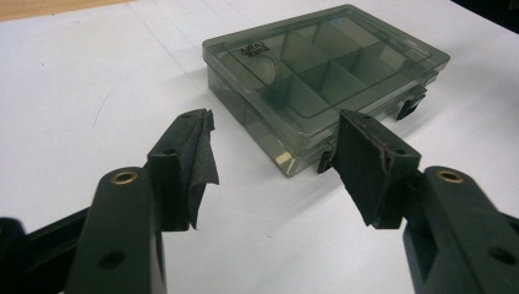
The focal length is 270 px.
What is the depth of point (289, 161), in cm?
19.8
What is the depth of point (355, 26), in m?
0.30
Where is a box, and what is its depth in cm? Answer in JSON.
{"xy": [324, 74], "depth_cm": 23.8}
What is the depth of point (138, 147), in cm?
20.9
